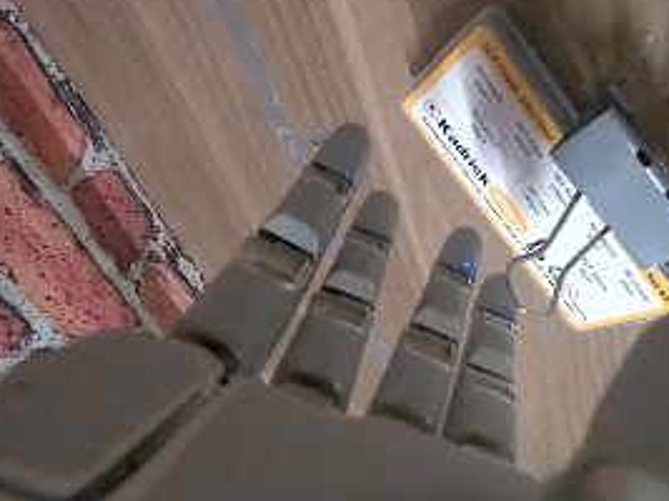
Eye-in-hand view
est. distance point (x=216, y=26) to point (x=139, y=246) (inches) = 12.1
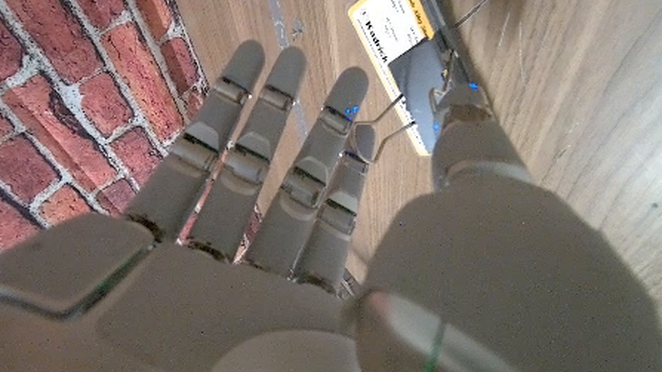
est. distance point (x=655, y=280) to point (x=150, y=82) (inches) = 23.2
